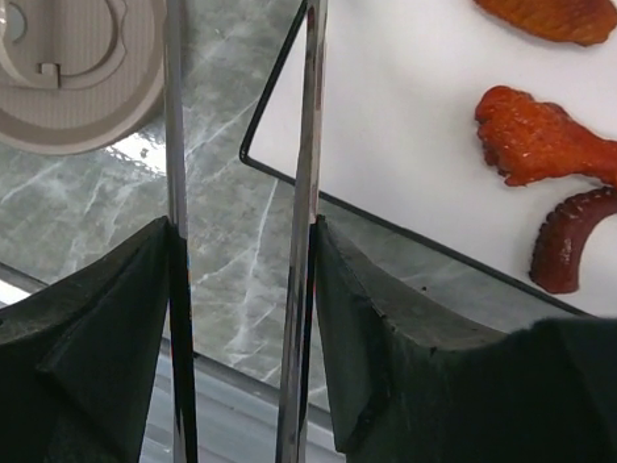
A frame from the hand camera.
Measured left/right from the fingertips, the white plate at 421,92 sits 7.5 centimetres to the right.
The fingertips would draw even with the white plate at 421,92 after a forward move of 8.9 centimetres.
